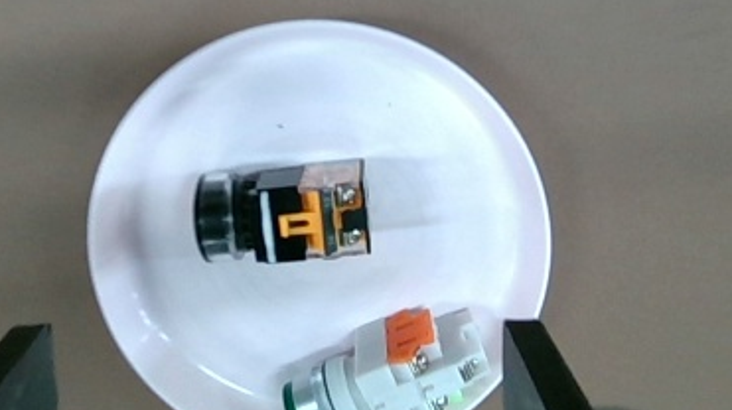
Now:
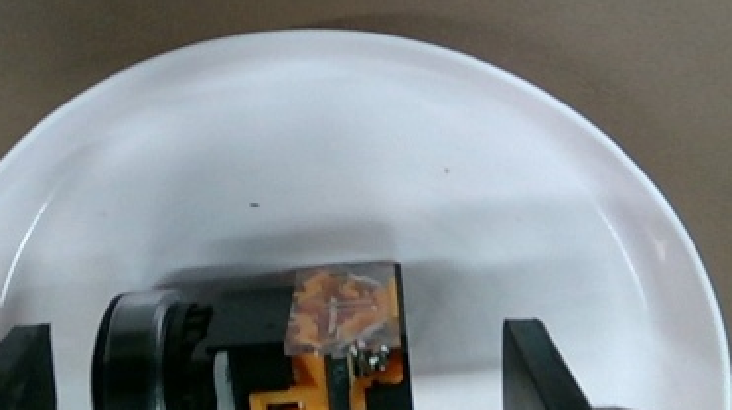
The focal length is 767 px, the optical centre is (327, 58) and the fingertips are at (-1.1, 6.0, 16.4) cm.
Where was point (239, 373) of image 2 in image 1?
[274, 204]
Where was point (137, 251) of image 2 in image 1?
[213, 153]
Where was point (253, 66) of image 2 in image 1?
[279, 44]
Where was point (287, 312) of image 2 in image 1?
[299, 176]
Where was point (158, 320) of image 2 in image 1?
[228, 186]
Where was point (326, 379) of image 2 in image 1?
[320, 206]
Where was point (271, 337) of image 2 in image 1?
[290, 184]
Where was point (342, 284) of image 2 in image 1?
[331, 168]
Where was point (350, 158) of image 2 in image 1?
[335, 97]
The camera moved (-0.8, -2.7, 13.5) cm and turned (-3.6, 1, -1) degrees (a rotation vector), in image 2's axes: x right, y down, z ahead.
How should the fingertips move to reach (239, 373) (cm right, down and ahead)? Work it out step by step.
In image 1: (274, 204)
Lens distortion: small
Without the rotation = (274, 204) rotated by (3.6, -1, 1) degrees = (259, 154)
Parallax in y = 154 - 373 = -219 px
Pixels from centre = 154 - 58 = 96 px
Depth = (focal length * move down - pixels from centre * move ahead) / parallax = (767 * (-2.7) - 96 * 13.5) / (-219) = (-2070.9 - 1296) / (-219) = -3366.9 / (-219) = 15.4 cm
Right of the camera = (x - centre x) * depth / focal length = (239 - 327) * 15.4 / 767 = -1.8 cm
Down from the camera = (y - centre y) * depth / focal length = (373 - 58) * 15.4 / 767 = 6.3 cm
Offset = (right, down, depth) - fingertips = (-1.8, 6.3, 15.4) - (-1.1, 6.0, 16.4) = (-0.7, 0.3, -1.0) cm
Would closing now pinch that exact spot? yes
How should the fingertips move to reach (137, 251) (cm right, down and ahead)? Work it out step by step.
In image 1: (213, 153)
Lens distortion: small
Without the rotation = (213, 153) rotated by (3.6, -1, 1) degrees = (199, 102)
Parallax in y = 102 - 251 = -149 px
Pixels from centre = 102 - 58 = 44 px
Depth = (focal length * move down - pixels from centre * move ahead) / parallax = (767 * (-2.7) - 44 * 13.5) / (-149) = (-2070.9 - 594) / (-149) = -2664.9 / (-149) = 17.9 cm
Right of the camera = (x - centre x) * depth / focal length = (137 - 327) * 17.9 / 767 = -4.4 cm
Down from the camera = (y - centre y) * depth / focal length = (251 - 58) * 17.9 / 767 = 4.5 cm
Offset = (right, down, depth) - fingertips = (-4.4, 4.5, 17.9) - (-1.1, 6.0, 16.4) = (-3.3, -1.5, 1.5) cm
Would closing now pinch that exact spot? no
